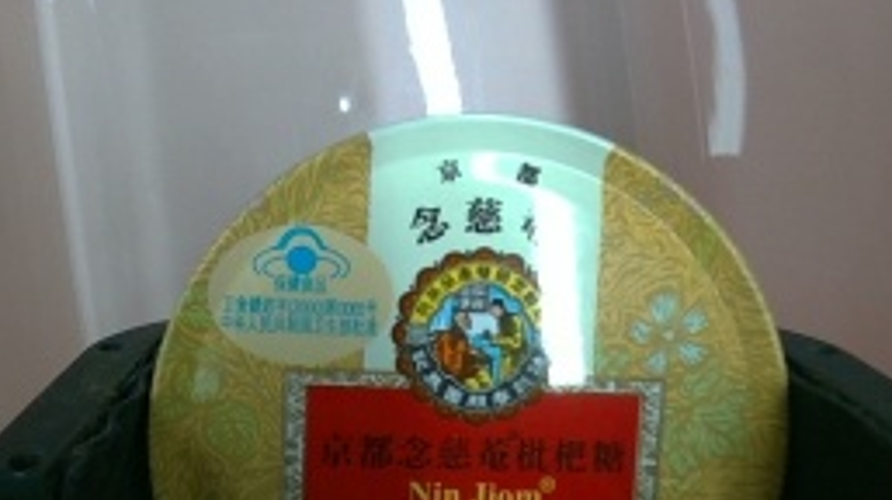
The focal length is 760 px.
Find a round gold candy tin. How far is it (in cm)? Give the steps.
Location: (466, 414)
Opposite edges: (150, 423), (782, 423)
Span in the image = 782 - 150 = 632 px
Physical span ≈ 6.7 cm
Depth = focal length × physical span / span in the image = 760 × 6.7 / 632 = 8.1 cm
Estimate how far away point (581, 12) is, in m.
0.189
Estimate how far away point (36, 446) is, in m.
0.067
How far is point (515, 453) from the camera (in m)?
0.078
